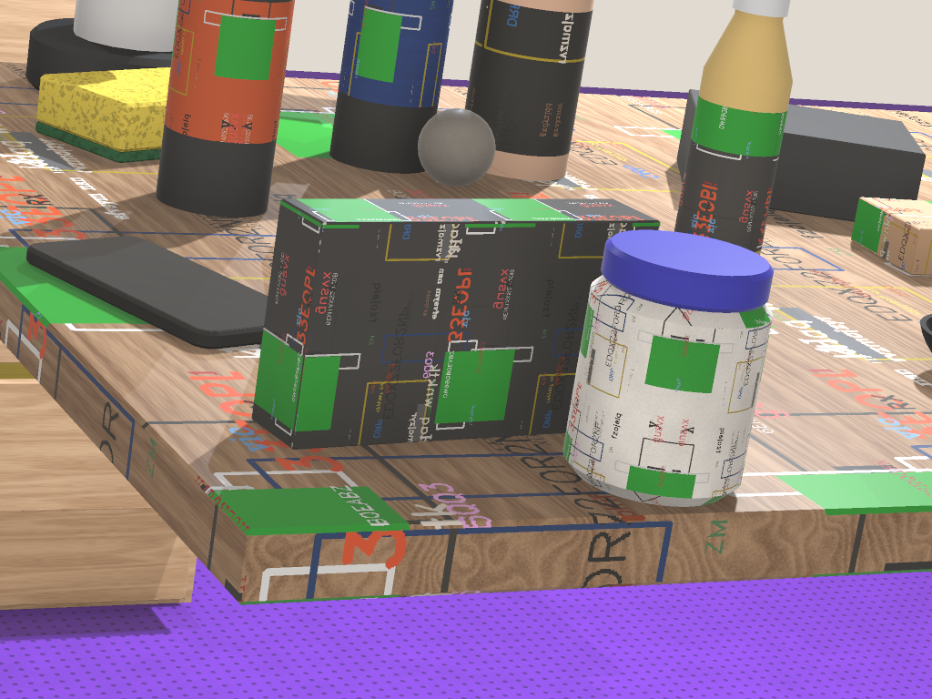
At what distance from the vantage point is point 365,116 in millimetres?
1503

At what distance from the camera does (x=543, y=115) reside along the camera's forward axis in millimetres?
1538

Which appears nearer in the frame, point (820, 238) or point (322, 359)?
point (322, 359)

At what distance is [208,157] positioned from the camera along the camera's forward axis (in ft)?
4.404

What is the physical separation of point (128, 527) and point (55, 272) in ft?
5.668

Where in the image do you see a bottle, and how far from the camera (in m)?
(738, 128), 1.364 m

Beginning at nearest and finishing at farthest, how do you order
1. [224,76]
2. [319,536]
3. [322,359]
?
[319,536] → [322,359] → [224,76]

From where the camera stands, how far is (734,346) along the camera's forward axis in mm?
1000

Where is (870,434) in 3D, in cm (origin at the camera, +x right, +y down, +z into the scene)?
(18.1, 3.8, 115.4)

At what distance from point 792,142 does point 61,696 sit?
137.6 centimetres

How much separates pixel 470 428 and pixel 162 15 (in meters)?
0.591

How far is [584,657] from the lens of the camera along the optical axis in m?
2.995

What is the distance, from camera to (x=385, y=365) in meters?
1.027

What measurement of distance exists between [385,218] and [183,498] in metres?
0.135

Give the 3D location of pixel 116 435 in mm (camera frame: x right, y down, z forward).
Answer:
(-143, 35, 1049)

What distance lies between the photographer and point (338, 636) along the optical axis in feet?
9.663

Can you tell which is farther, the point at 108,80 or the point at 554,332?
the point at 108,80

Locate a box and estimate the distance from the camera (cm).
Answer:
[428, 317], 103.1 cm

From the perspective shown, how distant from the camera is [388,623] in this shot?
300.3 cm
